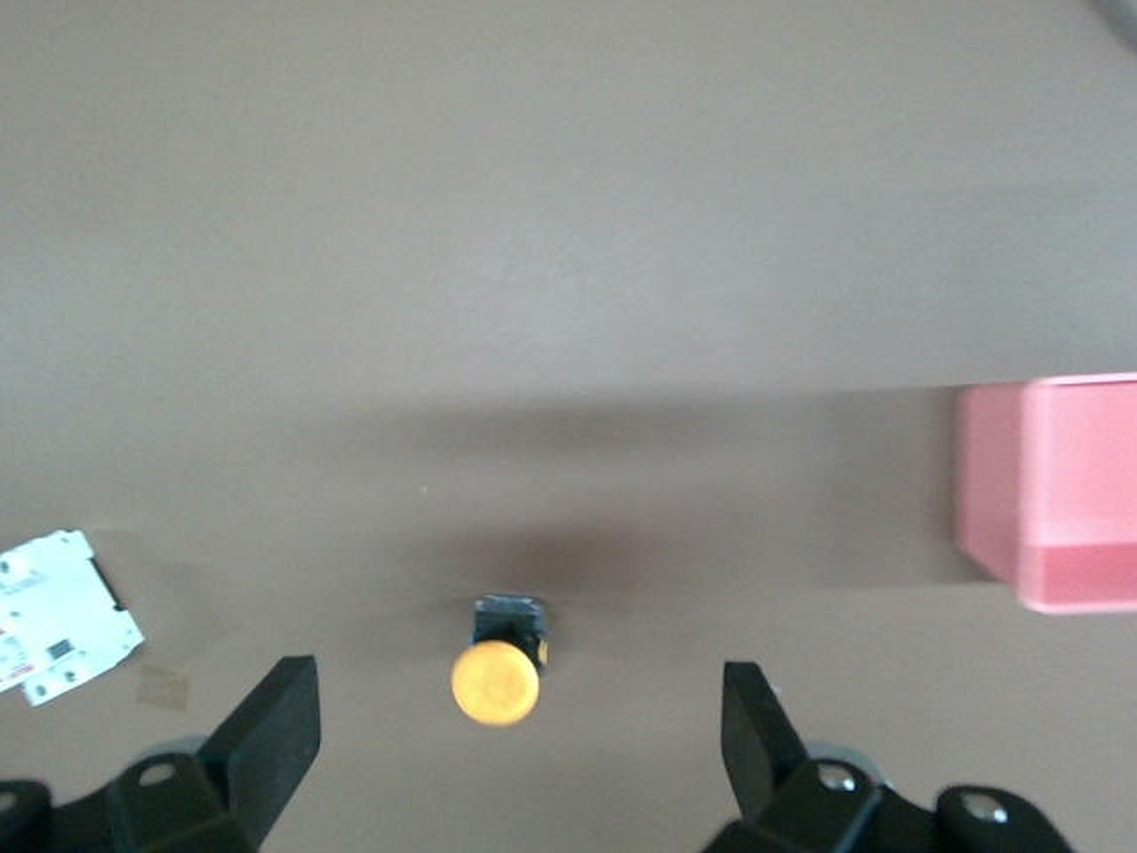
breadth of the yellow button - 4.0 cm
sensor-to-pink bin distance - 31.0 cm
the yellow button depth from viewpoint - 30.8 cm
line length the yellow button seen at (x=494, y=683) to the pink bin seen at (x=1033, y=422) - 27.1 cm
